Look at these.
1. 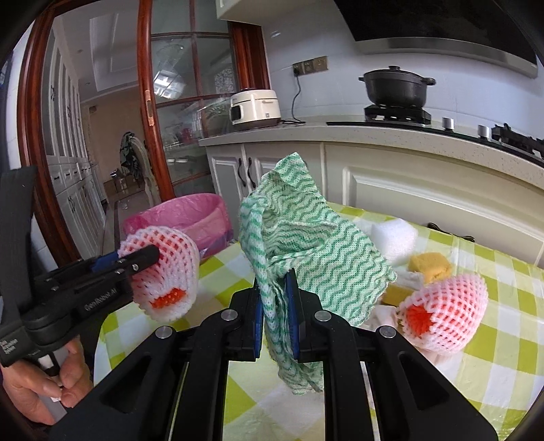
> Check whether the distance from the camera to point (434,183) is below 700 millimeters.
Yes.
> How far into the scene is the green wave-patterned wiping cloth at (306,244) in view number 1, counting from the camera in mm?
129
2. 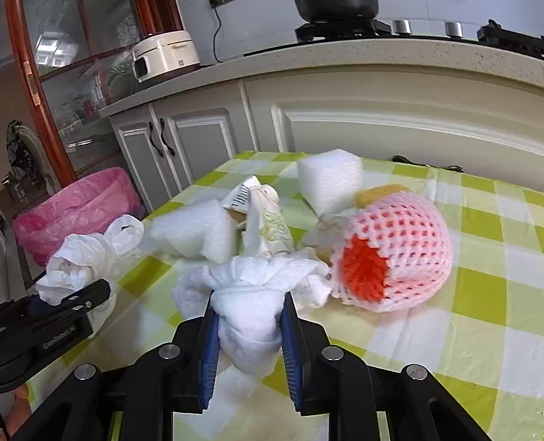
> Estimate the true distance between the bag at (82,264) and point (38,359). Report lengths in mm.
101
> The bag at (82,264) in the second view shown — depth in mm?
183
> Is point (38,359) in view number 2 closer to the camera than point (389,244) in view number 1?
Yes.
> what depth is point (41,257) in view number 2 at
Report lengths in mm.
316
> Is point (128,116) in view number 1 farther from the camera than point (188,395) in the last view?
Yes.
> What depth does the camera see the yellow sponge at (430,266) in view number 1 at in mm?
229
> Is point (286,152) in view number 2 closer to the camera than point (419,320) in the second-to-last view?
No.
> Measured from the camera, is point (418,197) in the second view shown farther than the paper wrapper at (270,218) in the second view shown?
No.
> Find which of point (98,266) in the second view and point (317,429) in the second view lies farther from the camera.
point (98,266) in the second view
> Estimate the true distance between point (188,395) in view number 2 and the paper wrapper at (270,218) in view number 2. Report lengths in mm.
206
